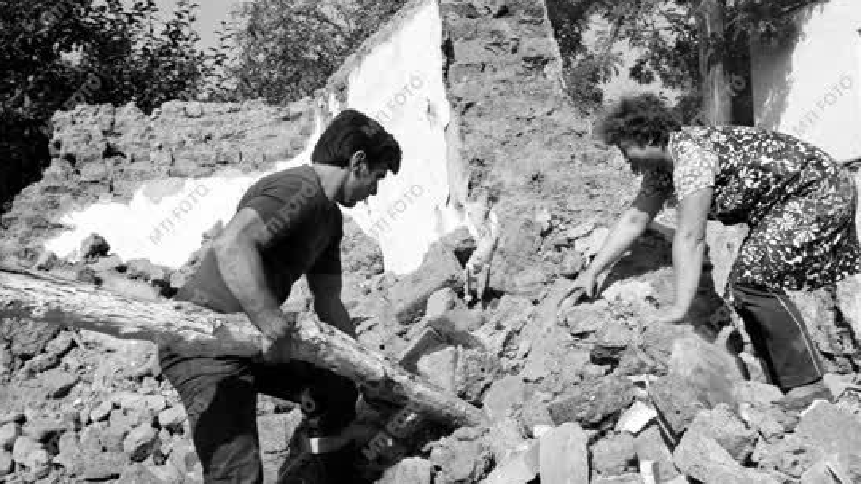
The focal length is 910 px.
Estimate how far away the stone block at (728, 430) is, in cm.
293.8
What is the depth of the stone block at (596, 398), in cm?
336.3
